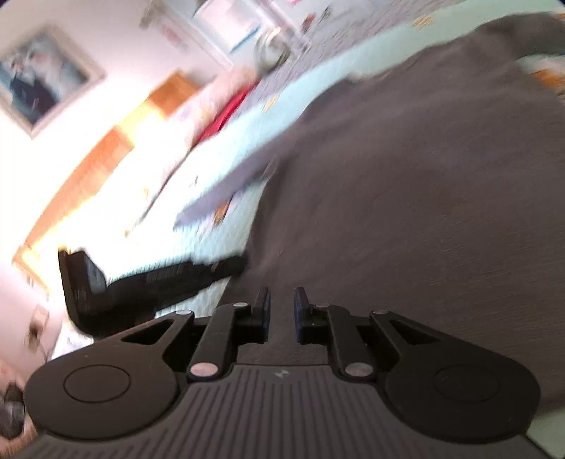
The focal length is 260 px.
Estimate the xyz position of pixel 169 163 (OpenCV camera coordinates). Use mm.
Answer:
(-494, -301, 1043)

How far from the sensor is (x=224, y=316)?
0.086 metres

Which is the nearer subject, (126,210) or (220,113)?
(126,210)

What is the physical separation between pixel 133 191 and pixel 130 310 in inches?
34.32

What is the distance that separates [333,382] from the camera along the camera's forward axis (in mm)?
54

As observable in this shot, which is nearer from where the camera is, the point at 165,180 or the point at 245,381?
the point at 245,381

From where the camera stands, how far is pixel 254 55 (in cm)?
209.9

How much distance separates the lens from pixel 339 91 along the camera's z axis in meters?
0.424

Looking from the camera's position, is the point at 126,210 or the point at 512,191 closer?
the point at 512,191

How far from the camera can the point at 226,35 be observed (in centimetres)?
195.3

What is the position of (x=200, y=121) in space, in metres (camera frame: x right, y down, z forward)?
(-0.416, -0.555, 1.189)

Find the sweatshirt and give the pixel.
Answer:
(424, 183)

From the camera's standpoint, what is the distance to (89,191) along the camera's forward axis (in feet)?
3.497

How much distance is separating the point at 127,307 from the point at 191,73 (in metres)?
2.431

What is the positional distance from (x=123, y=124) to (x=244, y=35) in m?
1.480

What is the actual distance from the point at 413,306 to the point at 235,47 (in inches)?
105.11

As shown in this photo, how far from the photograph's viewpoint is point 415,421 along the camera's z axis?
0.128 ft

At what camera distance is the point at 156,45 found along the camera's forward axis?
164.4 centimetres
